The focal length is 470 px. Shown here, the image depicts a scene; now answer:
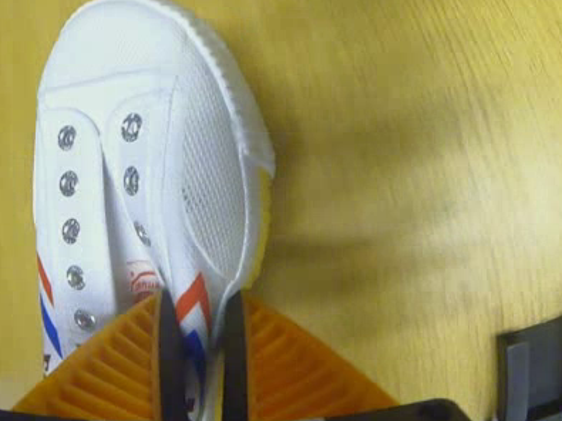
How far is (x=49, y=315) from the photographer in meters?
0.152

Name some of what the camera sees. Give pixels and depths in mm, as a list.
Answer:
- worktop (494, 56): 217 mm

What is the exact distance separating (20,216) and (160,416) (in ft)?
0.927

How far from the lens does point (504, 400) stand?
22.1 centimetres

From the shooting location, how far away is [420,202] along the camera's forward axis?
236 millimetres

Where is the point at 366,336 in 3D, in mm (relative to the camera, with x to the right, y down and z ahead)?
(48, 81, 249)

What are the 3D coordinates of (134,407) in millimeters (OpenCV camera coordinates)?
(-29, 51, 91)

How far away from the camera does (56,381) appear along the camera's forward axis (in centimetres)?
9.5

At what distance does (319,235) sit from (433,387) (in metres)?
0.124

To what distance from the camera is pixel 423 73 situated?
229mm

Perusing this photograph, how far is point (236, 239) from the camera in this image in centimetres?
14.8

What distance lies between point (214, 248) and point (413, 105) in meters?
0.146

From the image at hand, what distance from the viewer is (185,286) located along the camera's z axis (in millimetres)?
142

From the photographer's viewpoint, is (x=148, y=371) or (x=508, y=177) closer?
(x=148, y=371)

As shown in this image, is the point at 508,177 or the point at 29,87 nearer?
the point at 508,177

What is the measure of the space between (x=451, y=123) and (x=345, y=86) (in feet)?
0.203

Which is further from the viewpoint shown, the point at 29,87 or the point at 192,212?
the point at 29,87

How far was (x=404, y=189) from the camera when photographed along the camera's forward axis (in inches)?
9.37
